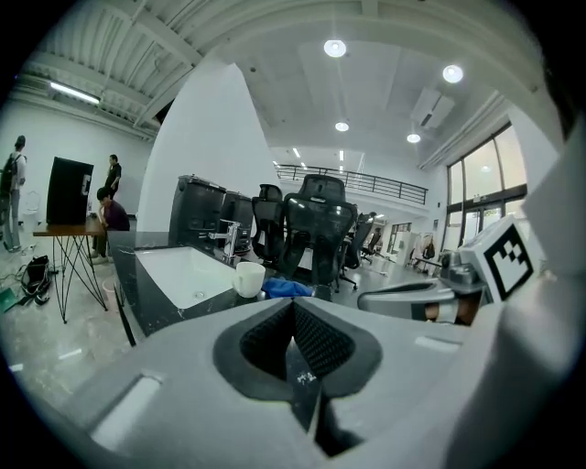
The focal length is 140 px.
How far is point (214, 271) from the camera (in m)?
0.571
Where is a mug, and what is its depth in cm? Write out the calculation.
Pixel: (249, 278)
Edge pixels: (234, 275), (262, 283)
Apparent size = sqrt((262 - 234)**2 + (283 - 275)**2) = 29 px
True size ~ 7.4 cm
Depth = focal length * true size / apparent size = 140 * 7.4 / 29 = 35.7 cm
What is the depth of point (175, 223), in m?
1.242
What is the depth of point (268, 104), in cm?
433.7
